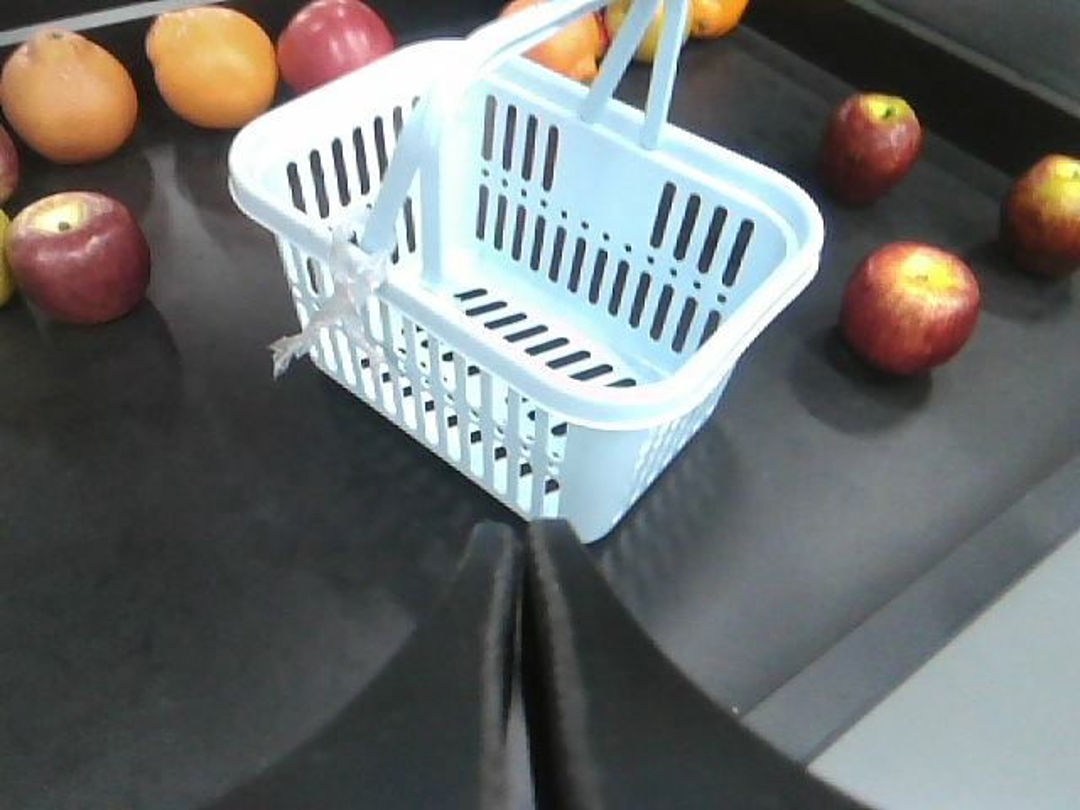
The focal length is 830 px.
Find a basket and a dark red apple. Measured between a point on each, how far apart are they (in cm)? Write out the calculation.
Basket: at (530, 269), depth ≈ 55.7 cm
Dark red apple: at (871, 139), depth ≈ 61.2 cm
Gap across the image ≈ 27.5 cm
Depth gap = 61.2 − 55.7 = 5.5 cm
Total distance = √(gap across the image² + depth gap²) = √(27.5² + 5.5²) = 28.0 cm
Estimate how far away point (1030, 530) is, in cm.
38.2
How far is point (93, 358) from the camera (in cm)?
51.5
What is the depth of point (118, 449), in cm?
47.0
